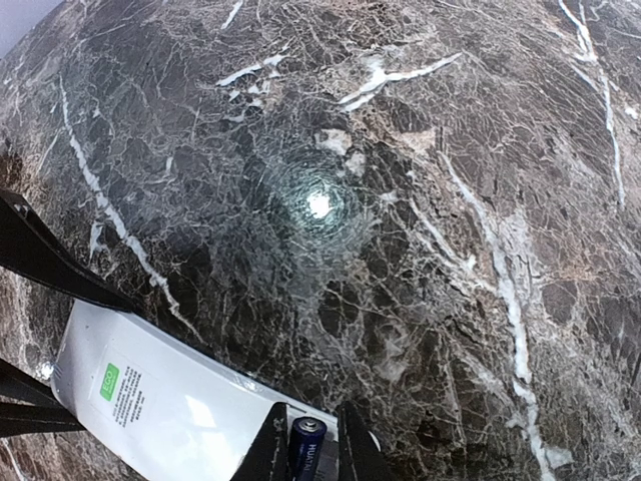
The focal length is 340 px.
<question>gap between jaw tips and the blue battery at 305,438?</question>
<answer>About 0.6 in.</answer>
